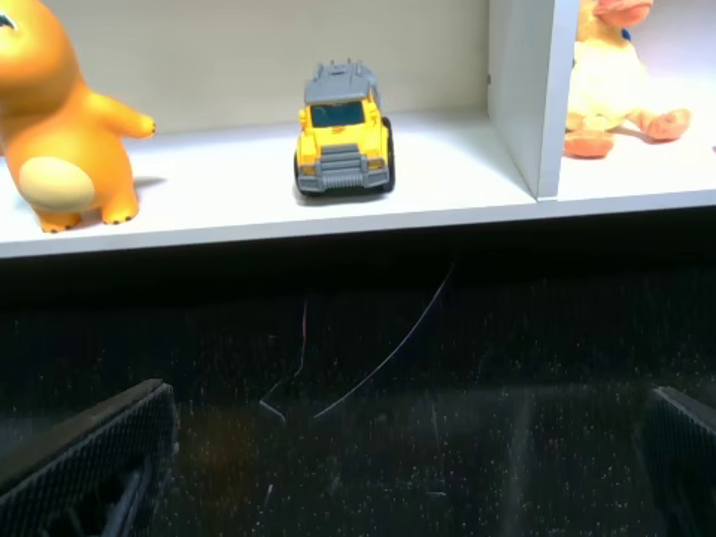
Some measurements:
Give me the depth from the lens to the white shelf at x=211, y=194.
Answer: I'd estimate 34.9 centimeters.
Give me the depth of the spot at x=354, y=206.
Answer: I'd estimate 31.5 centimeters.
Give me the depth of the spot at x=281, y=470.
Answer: I'd estimate 26.5 centimeters.
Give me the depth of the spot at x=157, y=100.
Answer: I'd estimate 45.8 centimeters.
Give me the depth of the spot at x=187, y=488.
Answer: I'd estimate 26.2 centimeters.
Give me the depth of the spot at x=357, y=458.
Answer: I'd estimate 26.6 centimeters.
